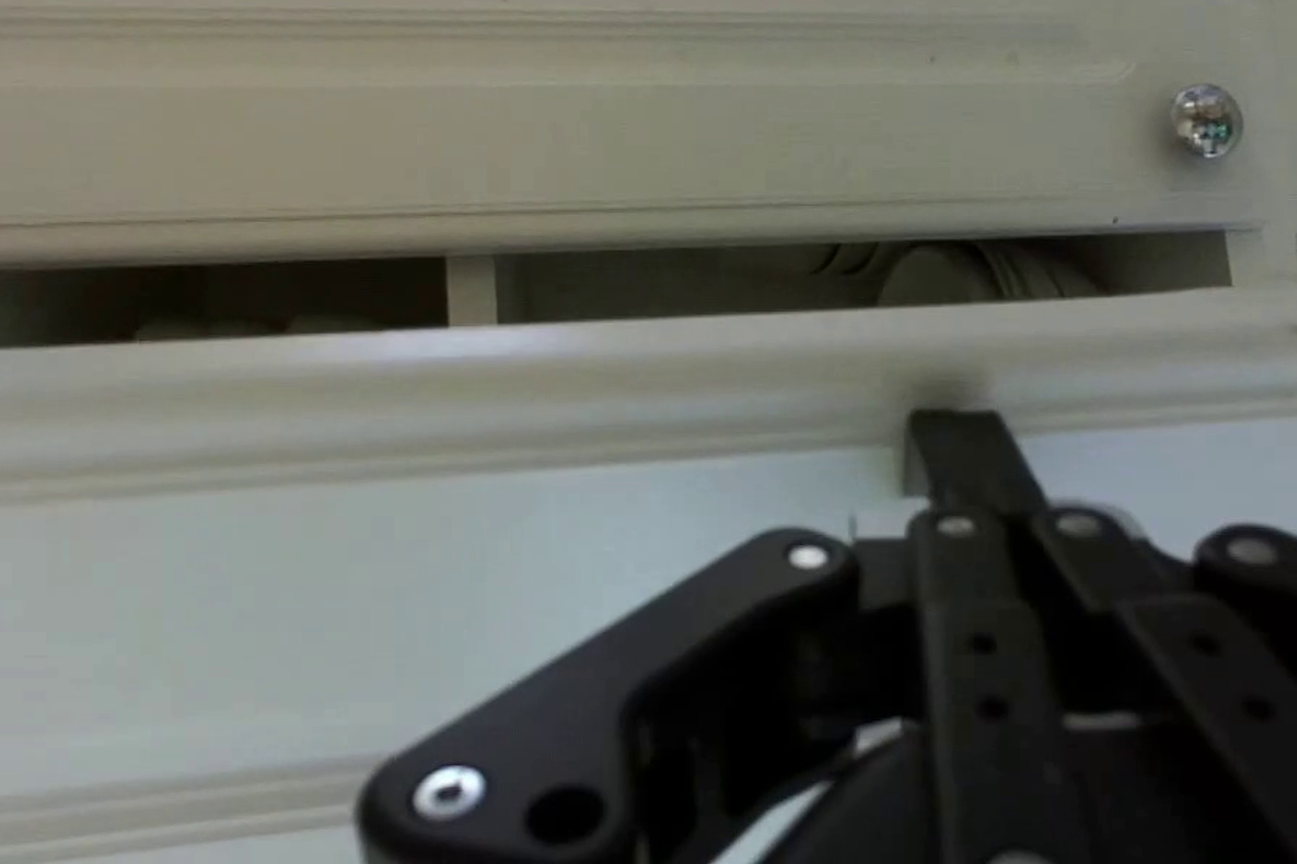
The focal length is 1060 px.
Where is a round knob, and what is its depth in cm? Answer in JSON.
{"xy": [1206, 121], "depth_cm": 43.3}
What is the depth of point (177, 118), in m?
0.368
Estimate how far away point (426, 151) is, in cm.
38.3
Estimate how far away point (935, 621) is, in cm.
10.1
